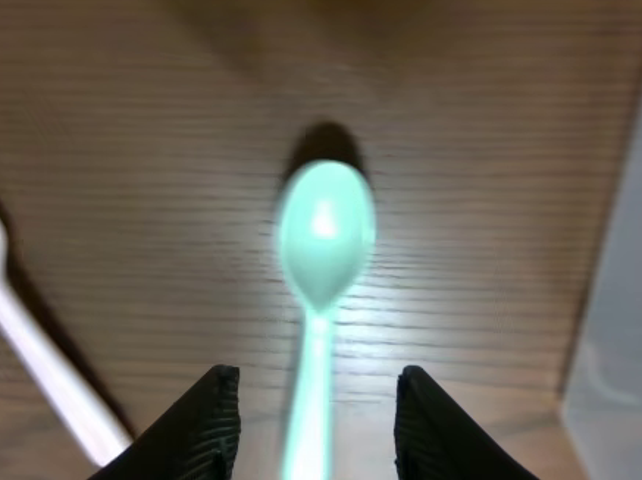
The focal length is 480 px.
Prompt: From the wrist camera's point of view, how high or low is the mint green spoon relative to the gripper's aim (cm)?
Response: up by 0.6

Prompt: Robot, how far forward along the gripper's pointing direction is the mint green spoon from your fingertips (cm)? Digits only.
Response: 7.2

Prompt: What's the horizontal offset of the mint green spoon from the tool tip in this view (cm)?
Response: right by 0.7

